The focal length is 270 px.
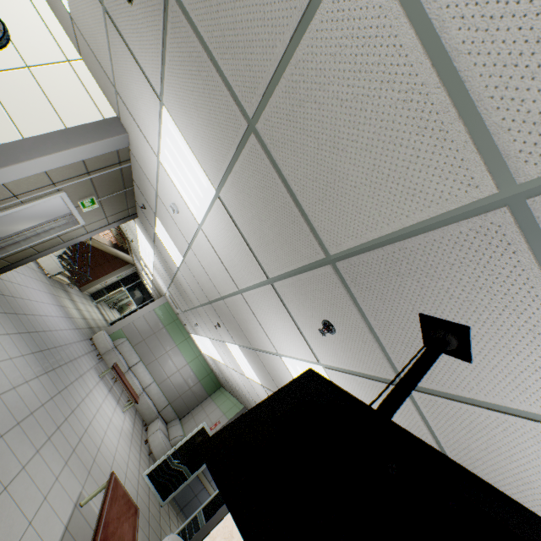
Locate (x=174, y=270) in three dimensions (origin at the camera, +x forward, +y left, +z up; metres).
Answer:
(6.76, 2.40, 0.01)

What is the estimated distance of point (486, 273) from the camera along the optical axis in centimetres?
107

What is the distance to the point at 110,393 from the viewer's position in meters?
9.13

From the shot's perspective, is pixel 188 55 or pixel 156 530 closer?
pixel 188 55

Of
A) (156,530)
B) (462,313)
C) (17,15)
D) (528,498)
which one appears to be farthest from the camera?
(156,530)

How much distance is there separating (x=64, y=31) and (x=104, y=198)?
2448 mm

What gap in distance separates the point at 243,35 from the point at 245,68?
5.7 inches

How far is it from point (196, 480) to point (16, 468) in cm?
654

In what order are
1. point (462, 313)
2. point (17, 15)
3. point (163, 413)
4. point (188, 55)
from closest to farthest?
point (462, 313)
point (188, 55)
point (17, 15)
point (163, 413)

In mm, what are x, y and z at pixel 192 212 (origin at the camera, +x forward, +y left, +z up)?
(3490, 1009, 747)

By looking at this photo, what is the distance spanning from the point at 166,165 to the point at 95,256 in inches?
656

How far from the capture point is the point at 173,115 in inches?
98.9

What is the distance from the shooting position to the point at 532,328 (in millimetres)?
1046

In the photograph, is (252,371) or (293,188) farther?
(252,371)

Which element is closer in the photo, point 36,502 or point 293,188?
point 293,188

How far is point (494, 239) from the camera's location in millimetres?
993

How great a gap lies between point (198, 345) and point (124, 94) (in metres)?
10.1

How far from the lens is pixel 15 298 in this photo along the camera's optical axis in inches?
258

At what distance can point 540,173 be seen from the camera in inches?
32.0

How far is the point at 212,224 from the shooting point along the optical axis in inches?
124

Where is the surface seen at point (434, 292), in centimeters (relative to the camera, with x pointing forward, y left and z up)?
(130, -79, -11)

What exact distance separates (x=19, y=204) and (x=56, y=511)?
171 inches

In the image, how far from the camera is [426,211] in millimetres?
1137
